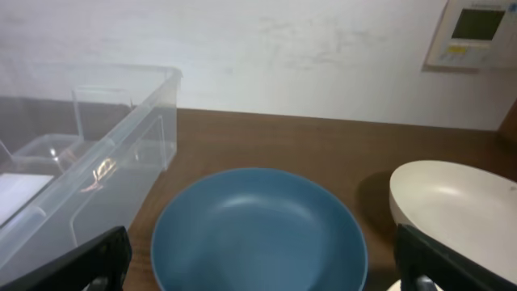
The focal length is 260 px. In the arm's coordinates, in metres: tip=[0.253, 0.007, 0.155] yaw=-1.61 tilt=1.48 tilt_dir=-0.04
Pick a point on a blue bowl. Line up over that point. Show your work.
Blue bowl: pixel (257, 233)
Going straight down, the gripper lands: below the picture
Offset right in the picture ≈ 0.010 m
Offset up in the picture ≈ 0.155 m
Picture right, in the arm's axes = (cos(yaw), sin(yaw)) = (cos(-1.61), sin(-1.61)) = (-0.039, -0.999)
Picture up, in the arm's axes = (-sin(yaw), cos(yaw)) = (0.999, -0.039)
Move = offset right × picture right + offset up × picture up = 0.010 × (-0.039, -0.999) + 0.155 × (0.999, -0.039) = (0.154, -0.016) m
Target = tip + move = (0.253, 0.007) + (0.154, -0.016) = (0.407, -0.009) m
Distance to move = √(0.154² + (-0.016)²) = 0.155 m
Lined up to begin with (within 0.02 m)? 0.155 ≥ 0.02, so no
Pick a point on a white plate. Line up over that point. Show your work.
White plate: pixel (453, 199)
Going straight down, the gripper lands: below the picture
Offset right in the picture ≈ 0.297 m
Offset up in the picture ≈ 0.230 m
Picture right, in the arm's axes = (cos(yaw), sin(yaw)) = (cos(-1.61), sin(-1.61)) = (-0.039, -0.999)
Picture up, in the arm's axes = (-sin(yaw), cos(yaw)) = (0.999, -0.039)
Move = offset right × picture right + offset up × picture up = 0.297 × (-0.039, -0.999) + 0.230 × (0.999, -0.039) = (0.218, -0.306) m
Target = tip + move = (0.253, 0.007) + (0.218, -0.306) = (0.471, -0.299) m
Distance to move = √(0.218² + (-0.306)²) = 0.376 m
Lined up to begin with (within 0.02 m)? 0.376 ≥ 0.02, so no
